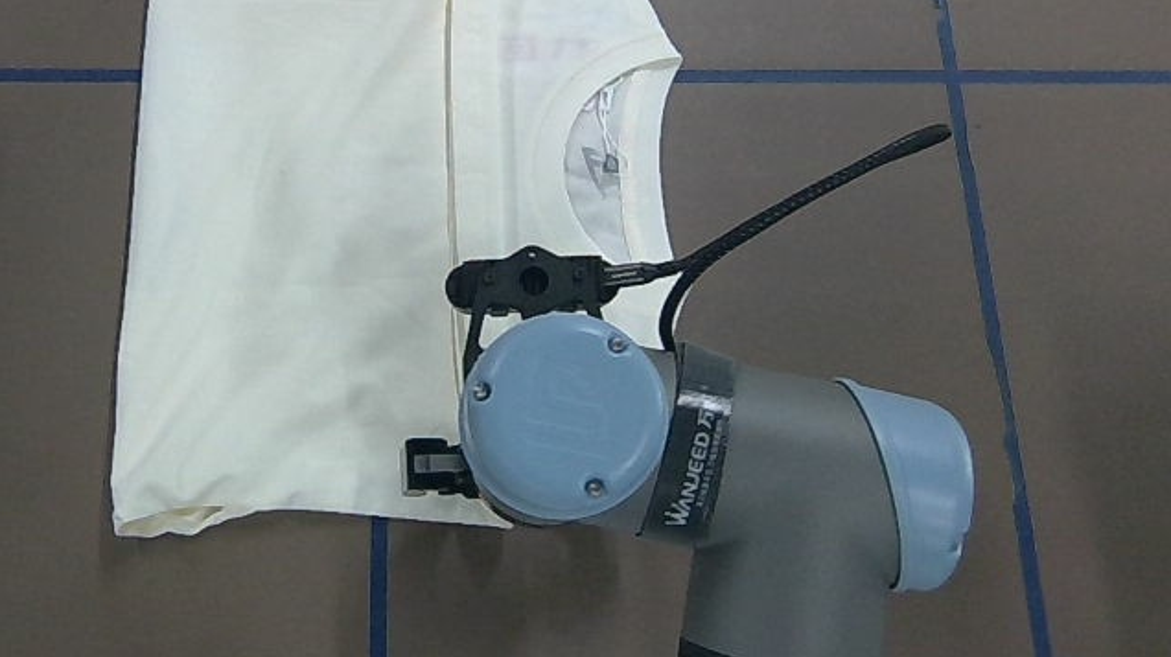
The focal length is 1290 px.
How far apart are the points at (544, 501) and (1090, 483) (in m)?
0.503
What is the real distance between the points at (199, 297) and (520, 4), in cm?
31.1
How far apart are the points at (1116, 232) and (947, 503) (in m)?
0.482
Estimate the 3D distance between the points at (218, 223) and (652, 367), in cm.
42.7
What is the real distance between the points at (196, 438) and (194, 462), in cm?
1.5
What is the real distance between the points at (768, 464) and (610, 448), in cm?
6.5
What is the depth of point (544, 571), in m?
0.784
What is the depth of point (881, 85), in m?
0.900
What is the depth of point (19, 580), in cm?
77.5
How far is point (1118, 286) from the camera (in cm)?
85.4
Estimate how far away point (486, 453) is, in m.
0.477
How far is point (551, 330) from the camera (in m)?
0.482
